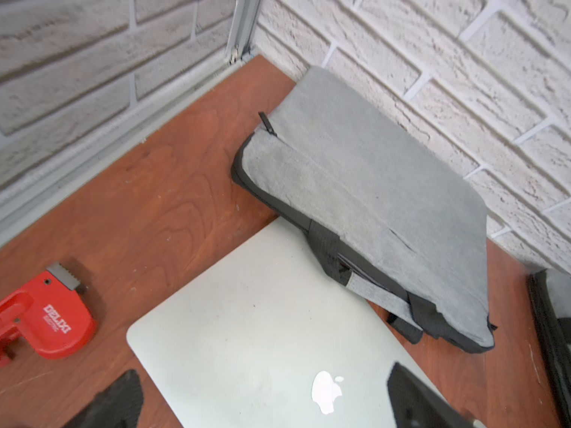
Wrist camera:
How far are the gripper fingertips from the red pipe wrench near (x=2, y=323) (centimetres)?
About 20.6 centimetres

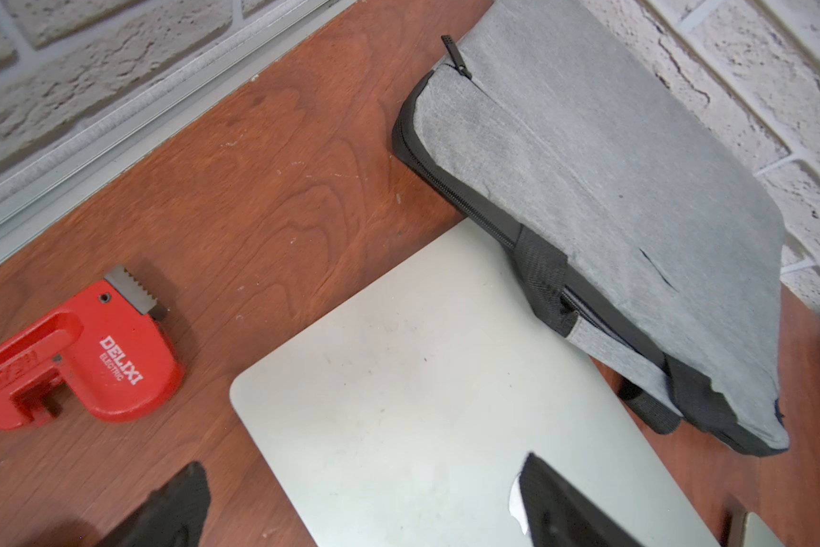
How far are the gripper fingertips from the red pipe wrench near (x=65, y=364) (centimetres)?
About 13.8 centimetres

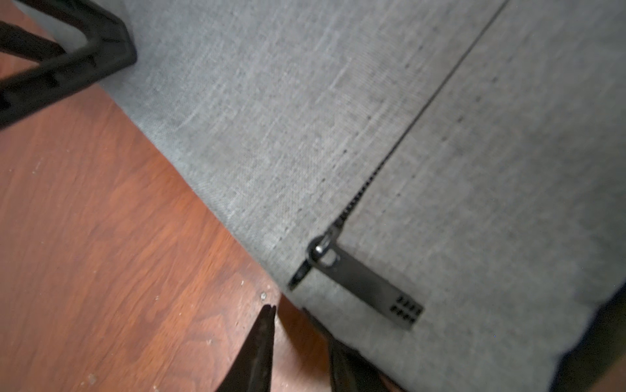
How far are the gripper fingertips from the black zip near (x=424, y=108) (centimetres)?
About 8.9 centimetres

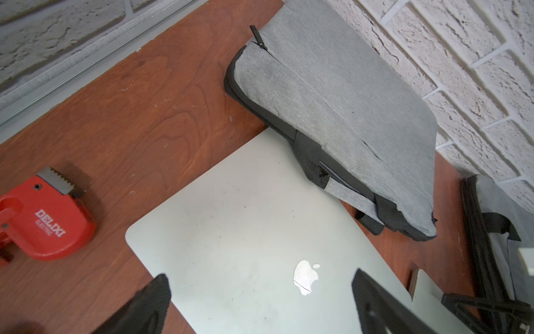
How far are the gripper fingertips from the red DELIXI implement near (x=44, y=228) (centimetres)?
About 16.9 centimetres

